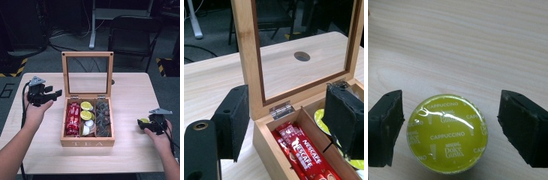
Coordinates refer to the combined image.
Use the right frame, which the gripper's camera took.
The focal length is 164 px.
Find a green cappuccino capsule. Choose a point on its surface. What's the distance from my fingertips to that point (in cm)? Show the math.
Where the fingertips would meet: pixel (449, 99), depth ≈ 11.2 cm
Green cappuccino capsule: pixel (447, 134), depth ≈ 10.4 cm
Forward = object depth − fingertip depth = 10.4 − 11.2 = -0.8 cm
Right of the fingertips ≈ -0.2 cm
Down from the fingertips ≈ 2.2 cm
Straight-line distance = √(forward² + right² + down²) = √((-0.8)² + (-0.2)² + 2.2²) = 2.3 cm
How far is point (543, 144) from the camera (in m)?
0.068
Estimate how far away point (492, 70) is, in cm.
17.5
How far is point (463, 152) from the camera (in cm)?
9.9
